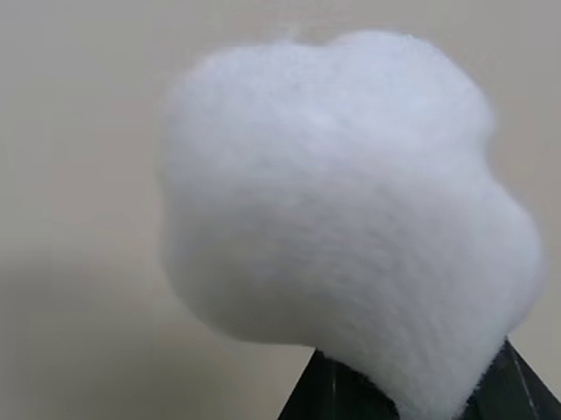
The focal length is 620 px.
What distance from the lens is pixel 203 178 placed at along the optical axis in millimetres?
68

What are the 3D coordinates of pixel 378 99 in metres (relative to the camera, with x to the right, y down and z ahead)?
(0.011, -0.013, 0.071)

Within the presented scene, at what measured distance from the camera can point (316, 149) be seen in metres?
0.065

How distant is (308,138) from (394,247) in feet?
0.048

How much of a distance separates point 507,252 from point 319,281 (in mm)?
21

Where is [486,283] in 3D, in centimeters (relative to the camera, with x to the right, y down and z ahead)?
(2.2, 0.8, 6.4)

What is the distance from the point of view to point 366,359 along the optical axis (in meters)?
0.064

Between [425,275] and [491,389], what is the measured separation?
0.58 inches

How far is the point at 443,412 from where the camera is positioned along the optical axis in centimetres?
6.3

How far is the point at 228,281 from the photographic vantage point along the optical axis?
68 mm

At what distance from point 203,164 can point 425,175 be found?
0.024m

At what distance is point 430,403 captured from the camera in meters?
0.063

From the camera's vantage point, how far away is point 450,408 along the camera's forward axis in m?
0.063

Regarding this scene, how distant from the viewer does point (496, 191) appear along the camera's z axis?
69mm

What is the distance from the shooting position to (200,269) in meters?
0.070

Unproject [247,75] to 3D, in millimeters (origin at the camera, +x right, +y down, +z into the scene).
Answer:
(-4, -15, 74)
